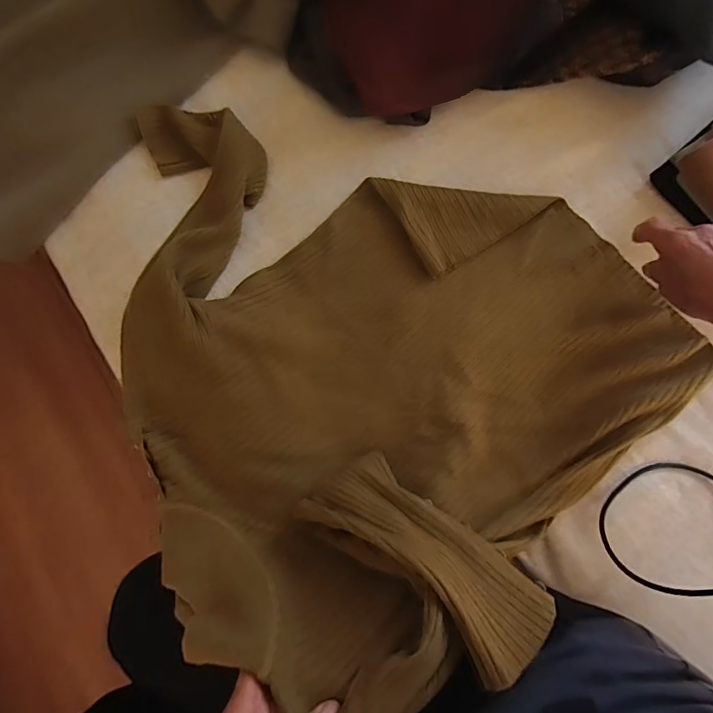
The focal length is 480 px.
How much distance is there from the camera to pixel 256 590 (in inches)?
16.91

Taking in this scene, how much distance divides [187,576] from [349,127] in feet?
1.651

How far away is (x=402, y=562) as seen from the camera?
0.368 metres

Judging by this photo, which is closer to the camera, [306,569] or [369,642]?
[369,642]

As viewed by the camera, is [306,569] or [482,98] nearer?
[306,569]

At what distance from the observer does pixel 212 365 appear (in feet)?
1.620

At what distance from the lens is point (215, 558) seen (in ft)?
1.528

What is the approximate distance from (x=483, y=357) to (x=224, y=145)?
0.362 metres

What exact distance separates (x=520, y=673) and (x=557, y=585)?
6.54 inches

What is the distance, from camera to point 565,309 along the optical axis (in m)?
0.508

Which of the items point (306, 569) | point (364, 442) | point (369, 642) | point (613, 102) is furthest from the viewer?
point (613, 102)

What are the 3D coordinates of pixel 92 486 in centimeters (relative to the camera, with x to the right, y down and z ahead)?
(-57.1, 27.8, 110.1)

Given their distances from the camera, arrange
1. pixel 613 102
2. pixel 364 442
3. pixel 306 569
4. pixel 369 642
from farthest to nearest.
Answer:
pixel 613 102 > pixel 364 442 > pixel 306 569 > pixel 369 642

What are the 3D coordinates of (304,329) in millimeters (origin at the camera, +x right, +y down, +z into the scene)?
(-53, -31, 508)

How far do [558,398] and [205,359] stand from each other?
0.362 metres

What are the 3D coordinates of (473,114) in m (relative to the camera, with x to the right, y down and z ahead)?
(0.142, -0.295, 0.554)

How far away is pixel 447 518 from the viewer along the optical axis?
0.425 metres

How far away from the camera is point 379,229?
52.1cm

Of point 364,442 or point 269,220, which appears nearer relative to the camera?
point 364,442

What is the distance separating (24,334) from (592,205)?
3.776 ft

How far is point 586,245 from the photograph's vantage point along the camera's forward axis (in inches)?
20.35

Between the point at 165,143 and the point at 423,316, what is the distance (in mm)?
355

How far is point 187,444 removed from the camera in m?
0.509
